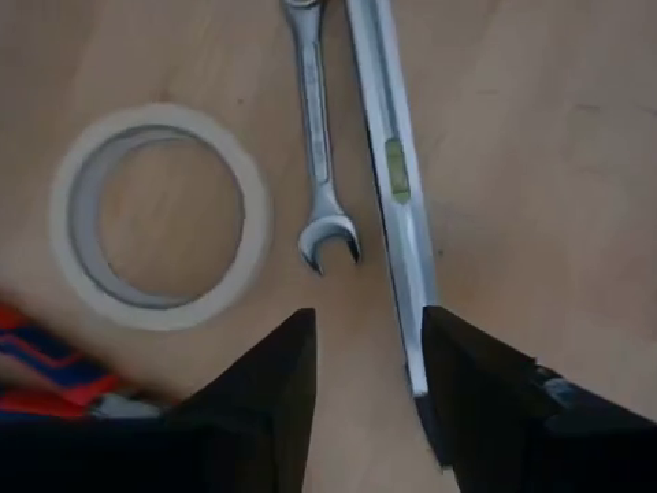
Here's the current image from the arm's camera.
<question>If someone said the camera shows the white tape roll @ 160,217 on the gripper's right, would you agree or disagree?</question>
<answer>disagree</answer>
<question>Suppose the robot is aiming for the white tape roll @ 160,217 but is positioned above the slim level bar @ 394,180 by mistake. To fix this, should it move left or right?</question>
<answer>left</answer>
